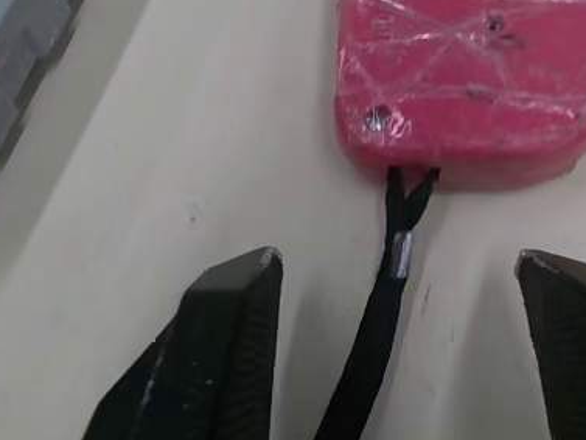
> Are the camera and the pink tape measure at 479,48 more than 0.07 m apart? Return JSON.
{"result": true}
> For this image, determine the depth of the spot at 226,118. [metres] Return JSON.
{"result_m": 0.132}
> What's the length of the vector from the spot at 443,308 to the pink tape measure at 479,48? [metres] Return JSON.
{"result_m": 0.051}
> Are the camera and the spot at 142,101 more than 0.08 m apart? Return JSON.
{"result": true}
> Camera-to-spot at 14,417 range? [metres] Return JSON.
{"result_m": 0.113}
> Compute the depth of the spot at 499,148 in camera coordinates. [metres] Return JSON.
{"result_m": 0.107}
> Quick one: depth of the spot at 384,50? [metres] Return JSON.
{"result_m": 0.120}
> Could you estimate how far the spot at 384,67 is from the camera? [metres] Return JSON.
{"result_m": 0.117}
